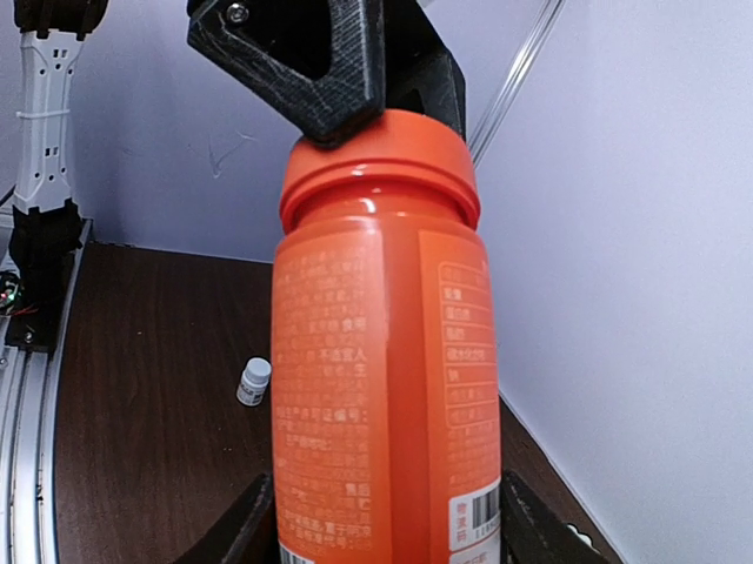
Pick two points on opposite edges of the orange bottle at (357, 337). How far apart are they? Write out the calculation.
Real size ≈ 4.7 cm
Opposite edges: (273, 337), (494, 337)
Size in pixels = 494 − 273 = 221 px
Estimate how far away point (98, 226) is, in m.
0.594
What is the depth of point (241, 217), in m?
0.730
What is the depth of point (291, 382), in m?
0.075
